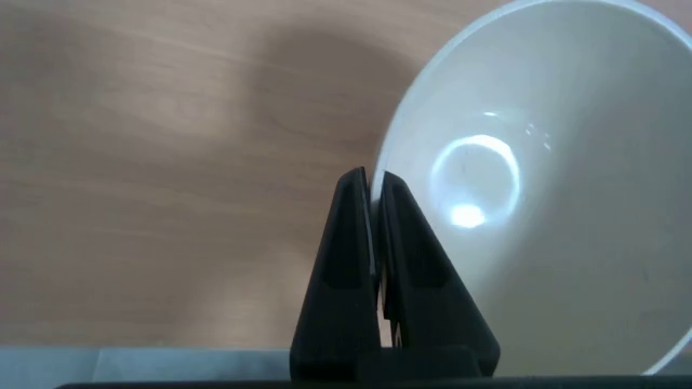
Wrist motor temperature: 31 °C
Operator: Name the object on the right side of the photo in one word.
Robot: Bowl
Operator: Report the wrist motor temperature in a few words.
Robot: 31 °C
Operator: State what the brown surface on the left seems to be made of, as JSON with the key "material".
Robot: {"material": "wood"}
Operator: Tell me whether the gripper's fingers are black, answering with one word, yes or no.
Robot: Yes
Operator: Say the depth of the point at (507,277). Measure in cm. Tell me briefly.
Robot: Around 19 cm.
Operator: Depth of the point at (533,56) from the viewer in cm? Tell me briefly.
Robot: About 15 cm from the camera.
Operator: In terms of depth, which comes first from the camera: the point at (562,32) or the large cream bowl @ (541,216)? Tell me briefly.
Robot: The point at (562,32) is closer to the camera.
